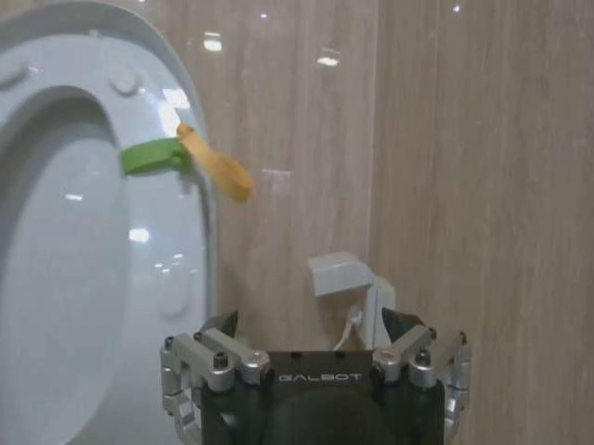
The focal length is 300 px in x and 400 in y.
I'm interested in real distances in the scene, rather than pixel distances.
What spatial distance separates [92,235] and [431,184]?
45.8cm

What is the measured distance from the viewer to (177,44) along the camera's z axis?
62.9cm

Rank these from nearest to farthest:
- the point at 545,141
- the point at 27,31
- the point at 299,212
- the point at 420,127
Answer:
1. the point at 545,141
2. the point at 27,31
3. the point at 420,127
4. the point at 299,212

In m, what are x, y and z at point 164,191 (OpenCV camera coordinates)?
(-0.147, -0.029, 0.324)

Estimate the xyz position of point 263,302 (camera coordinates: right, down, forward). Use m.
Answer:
(-0.080, 0.120, 0.644)

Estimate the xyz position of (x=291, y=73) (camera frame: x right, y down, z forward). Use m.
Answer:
(-0.018, -0.250, 0.649)

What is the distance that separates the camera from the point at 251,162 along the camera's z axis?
2.094 ft

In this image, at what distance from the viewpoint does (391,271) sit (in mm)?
583

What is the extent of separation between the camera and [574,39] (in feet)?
0.96

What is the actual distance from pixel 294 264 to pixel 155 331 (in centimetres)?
37.3

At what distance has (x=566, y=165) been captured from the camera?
0.29 m

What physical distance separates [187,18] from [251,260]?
408 mm

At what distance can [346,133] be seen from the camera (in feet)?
2.15

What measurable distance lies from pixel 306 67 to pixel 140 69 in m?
0.38

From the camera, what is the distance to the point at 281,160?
64.2cm

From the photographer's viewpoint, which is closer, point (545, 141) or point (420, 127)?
point (545, 141)

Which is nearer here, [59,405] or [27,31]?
[59,405]

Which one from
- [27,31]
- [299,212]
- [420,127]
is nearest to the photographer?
[27,31]

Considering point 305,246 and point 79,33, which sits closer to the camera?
point 79,33

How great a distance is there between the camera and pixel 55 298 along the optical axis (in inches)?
13.24

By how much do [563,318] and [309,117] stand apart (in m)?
0.50

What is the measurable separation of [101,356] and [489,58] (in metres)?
0.54

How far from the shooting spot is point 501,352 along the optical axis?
0.32m
